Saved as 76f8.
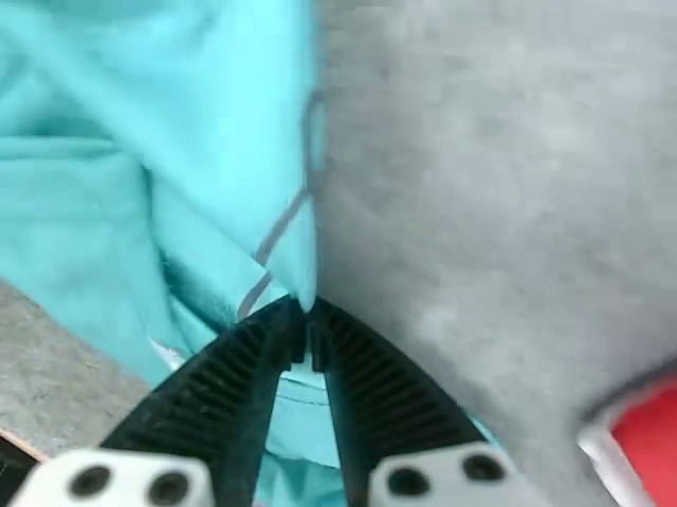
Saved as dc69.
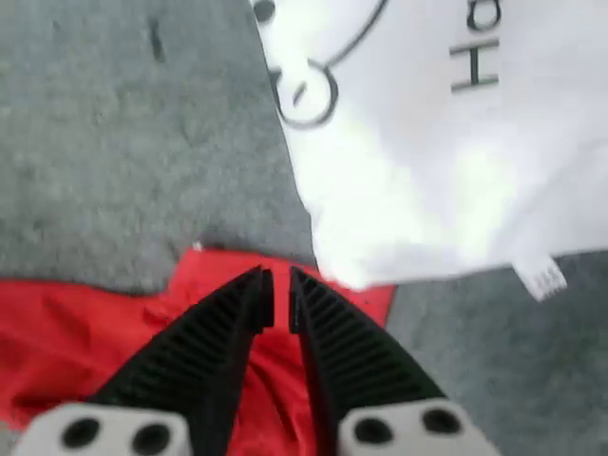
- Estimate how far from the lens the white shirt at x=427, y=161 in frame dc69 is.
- Around 17.8 centimeters
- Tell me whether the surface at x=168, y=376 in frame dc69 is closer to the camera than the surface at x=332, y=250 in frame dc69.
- Yes
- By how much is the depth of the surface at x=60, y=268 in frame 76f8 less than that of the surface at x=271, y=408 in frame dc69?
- 5.1 centimeters
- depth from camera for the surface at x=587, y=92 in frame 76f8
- Around 14.6 centimeters
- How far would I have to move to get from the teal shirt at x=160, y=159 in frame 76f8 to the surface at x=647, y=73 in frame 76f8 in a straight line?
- Around 15.3 centimeters
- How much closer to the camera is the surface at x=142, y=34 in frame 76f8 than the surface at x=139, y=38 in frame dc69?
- 4.3 centimeters
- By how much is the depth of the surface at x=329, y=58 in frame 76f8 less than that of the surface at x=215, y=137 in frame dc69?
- 5.5 centimeters
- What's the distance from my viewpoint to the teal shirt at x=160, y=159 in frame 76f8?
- Around 15.9 centimeters
